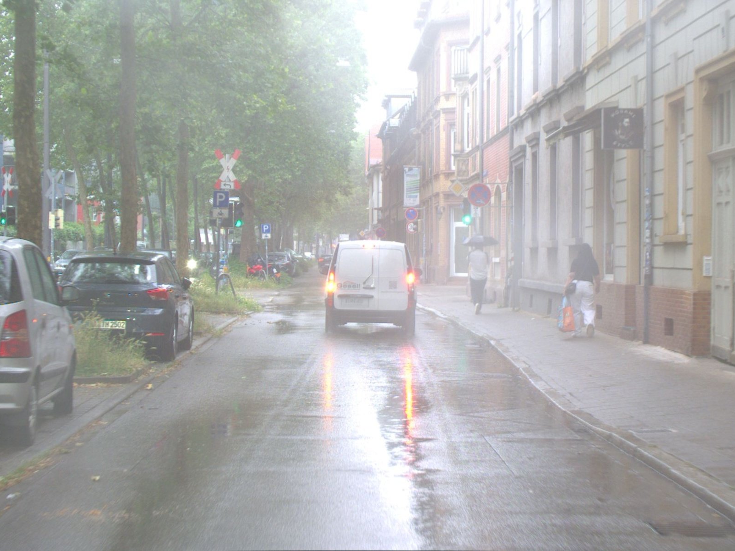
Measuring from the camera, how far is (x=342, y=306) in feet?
96.0

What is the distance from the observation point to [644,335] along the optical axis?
950 inches

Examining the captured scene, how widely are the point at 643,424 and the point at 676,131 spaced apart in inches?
357

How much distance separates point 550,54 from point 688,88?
15.5 m

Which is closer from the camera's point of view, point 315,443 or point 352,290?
point 315,443

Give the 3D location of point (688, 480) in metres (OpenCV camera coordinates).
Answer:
(2.13, 1.35, 10.46)

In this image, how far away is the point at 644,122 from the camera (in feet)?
76.5

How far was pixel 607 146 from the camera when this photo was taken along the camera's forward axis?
93.2 ft

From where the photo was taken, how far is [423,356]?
29621 mm

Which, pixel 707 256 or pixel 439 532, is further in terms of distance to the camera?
pixel 707 256

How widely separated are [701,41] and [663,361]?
4268 millimetres

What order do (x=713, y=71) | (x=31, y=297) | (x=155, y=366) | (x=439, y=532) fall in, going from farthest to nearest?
(x=713, y=71), (x=155, y=366), (x=31, y=297), (x=439, y=532)

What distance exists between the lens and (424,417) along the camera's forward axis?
29.5 metres

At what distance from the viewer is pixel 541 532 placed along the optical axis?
27.8 ft

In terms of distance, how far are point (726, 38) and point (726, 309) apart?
11.2 feet

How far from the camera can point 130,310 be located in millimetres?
20300

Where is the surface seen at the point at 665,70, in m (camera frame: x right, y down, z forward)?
(4.32, -2.97, 22.86)

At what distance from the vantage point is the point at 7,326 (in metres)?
11.3

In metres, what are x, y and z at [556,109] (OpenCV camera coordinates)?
(4.23, -3.70, 35.17)

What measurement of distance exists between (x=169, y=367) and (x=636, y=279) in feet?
29.7

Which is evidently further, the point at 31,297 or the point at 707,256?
the point at 707,256

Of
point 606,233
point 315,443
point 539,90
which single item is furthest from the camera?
point 539,90

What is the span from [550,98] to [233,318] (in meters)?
8.81
